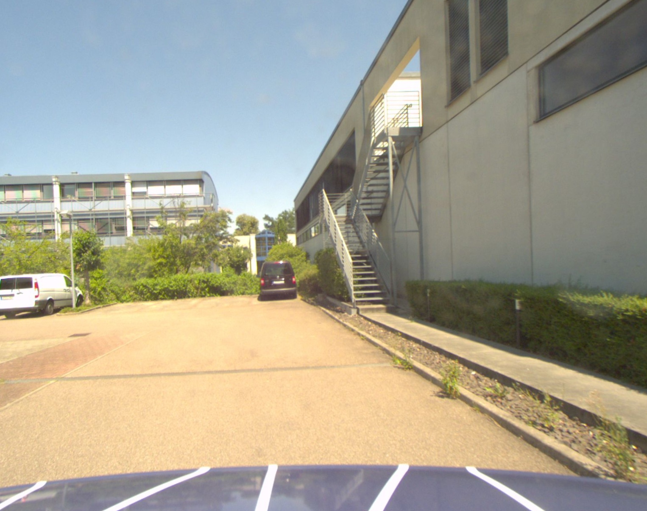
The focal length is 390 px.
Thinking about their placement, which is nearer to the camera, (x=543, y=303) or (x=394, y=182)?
(x=543, y=303)

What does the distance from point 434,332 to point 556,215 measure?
3.01m

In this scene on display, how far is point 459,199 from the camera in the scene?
9829 millimetres

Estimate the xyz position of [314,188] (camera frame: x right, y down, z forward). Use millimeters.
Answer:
(-1097, -5635, 33409)

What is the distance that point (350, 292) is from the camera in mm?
11117

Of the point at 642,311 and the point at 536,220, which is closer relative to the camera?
the point at 642,311

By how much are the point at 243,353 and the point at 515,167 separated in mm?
6318

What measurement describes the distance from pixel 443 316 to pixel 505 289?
51.4 inches

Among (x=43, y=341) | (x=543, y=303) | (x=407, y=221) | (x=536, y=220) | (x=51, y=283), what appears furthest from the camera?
(x=51, y=283)

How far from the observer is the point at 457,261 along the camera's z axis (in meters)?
9.96

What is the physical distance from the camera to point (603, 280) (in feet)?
19.9

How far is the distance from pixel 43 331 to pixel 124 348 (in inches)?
233

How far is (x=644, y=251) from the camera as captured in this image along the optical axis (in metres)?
5.50

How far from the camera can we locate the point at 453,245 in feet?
33.4

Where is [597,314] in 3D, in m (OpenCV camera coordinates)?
(2.94, 0.66, 4.66)

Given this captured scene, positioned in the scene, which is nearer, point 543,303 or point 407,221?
point 543,303

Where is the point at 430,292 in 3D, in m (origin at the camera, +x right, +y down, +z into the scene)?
(2.16, 0.80, 8.48)

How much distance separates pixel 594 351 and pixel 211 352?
6263mm

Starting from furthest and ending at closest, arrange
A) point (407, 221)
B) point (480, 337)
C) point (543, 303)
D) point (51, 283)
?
1. point (51, 283)
2. point (407, 221)
3. point (480, 337)
4. point (543, 303)

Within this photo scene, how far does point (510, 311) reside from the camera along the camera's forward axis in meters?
6.09

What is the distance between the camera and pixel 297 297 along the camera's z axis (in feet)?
59.8

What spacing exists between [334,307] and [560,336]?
28.7 feet

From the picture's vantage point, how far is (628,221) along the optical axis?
565 centimetres
